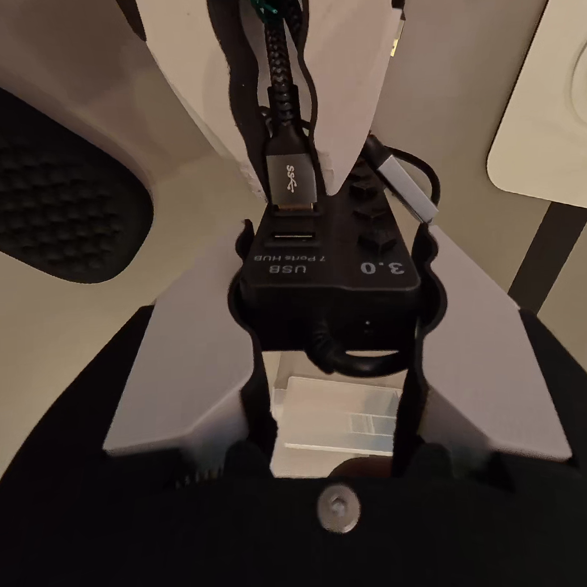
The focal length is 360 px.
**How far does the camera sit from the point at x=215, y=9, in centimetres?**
9.3cm

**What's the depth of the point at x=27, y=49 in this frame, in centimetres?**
27.9cm

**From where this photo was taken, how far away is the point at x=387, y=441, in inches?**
14.6in

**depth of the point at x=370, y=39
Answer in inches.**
3.3in

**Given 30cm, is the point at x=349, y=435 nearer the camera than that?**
No

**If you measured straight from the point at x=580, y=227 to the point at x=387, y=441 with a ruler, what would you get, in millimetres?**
294mm

